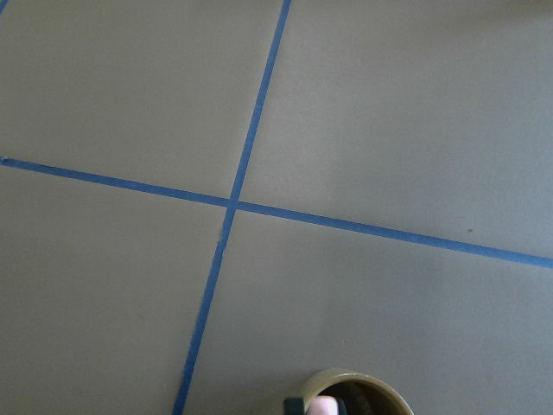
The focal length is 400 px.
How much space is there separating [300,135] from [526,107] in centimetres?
27.8

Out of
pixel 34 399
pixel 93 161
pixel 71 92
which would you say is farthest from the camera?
pixel 71 92

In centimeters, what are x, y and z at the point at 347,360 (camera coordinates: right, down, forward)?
(6.9, 15.1, 39.2)

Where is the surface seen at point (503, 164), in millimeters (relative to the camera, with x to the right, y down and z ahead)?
(260, -48, 460)

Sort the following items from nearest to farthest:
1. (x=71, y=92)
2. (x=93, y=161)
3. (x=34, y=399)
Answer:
(x=34, y=399)
(x=93, y=161)
(x=71, y=92)

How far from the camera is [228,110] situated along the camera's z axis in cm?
49.5

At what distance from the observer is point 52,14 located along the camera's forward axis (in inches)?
21.96

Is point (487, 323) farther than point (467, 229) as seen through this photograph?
No

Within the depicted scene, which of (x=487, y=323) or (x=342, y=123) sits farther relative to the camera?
(x=342, y=123)

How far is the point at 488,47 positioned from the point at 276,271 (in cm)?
40.0

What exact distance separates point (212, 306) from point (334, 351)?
131 mm

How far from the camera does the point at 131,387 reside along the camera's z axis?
38.8 centimetres

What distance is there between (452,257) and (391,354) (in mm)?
121

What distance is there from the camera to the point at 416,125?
480 mm

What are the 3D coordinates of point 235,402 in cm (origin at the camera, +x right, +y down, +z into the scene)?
(-4.0, 18.8, 38.2)

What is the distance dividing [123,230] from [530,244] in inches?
17.47

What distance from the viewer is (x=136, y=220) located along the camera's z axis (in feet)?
1.470

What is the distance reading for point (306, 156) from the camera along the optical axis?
18.51 inches

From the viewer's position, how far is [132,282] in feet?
1.390

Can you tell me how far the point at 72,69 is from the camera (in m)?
0.523

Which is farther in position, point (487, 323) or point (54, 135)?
point (54, 135)

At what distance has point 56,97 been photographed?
50.8cm

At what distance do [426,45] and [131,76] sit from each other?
0.385 metres
